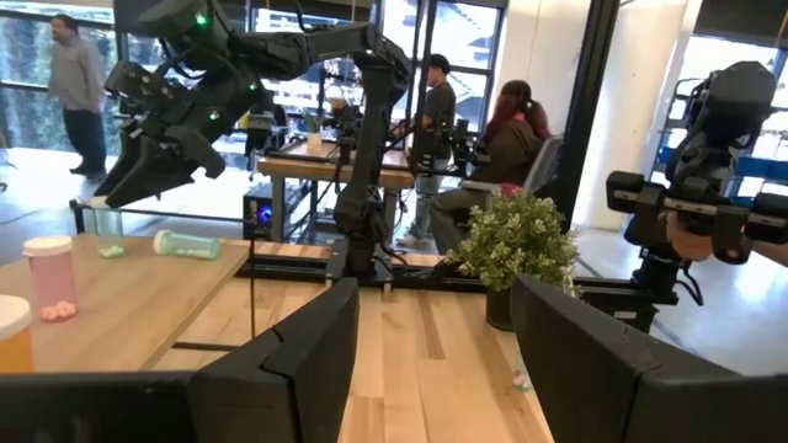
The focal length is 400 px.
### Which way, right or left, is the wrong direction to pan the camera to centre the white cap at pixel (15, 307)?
right

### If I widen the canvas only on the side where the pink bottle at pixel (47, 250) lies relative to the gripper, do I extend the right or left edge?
left

